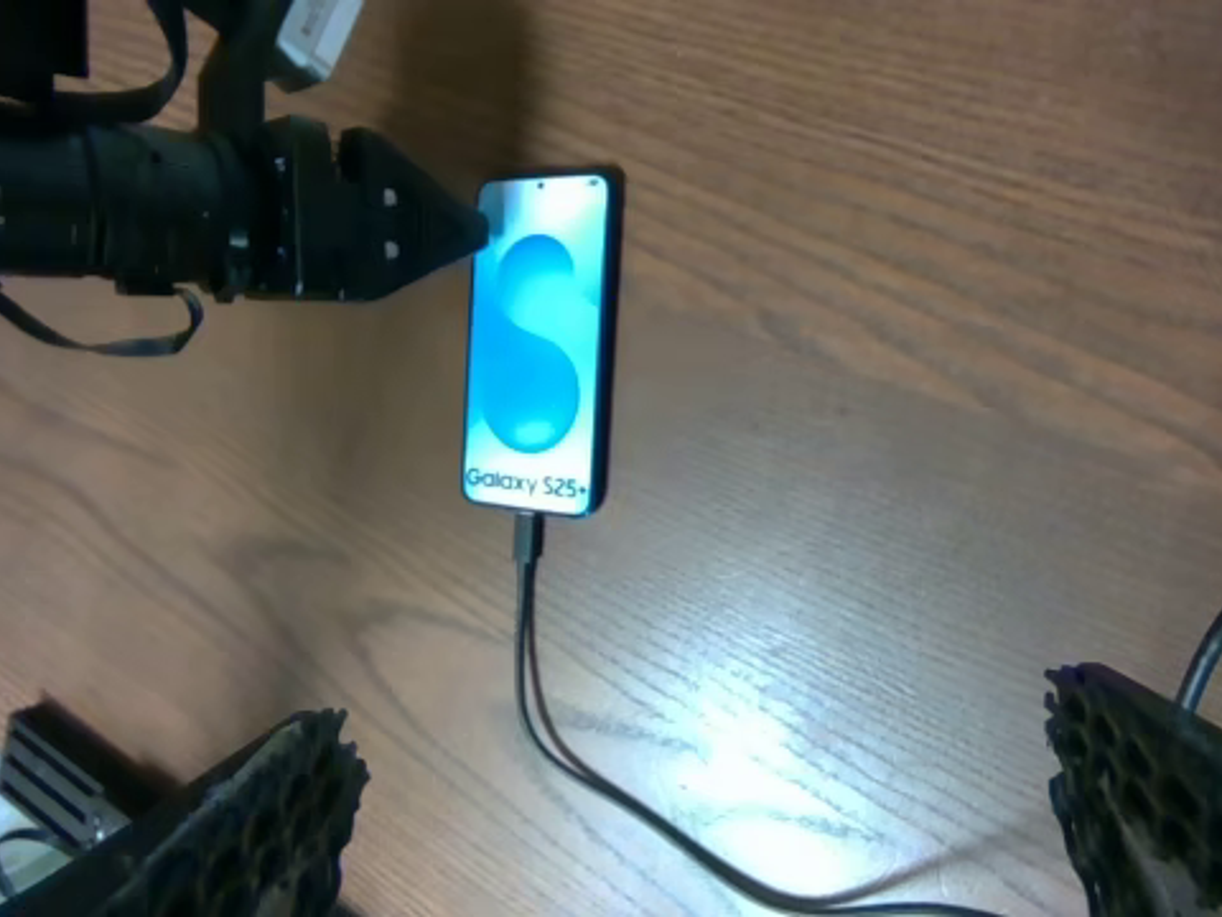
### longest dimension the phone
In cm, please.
15.5 centimeters

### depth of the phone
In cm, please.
37.8 centimeters

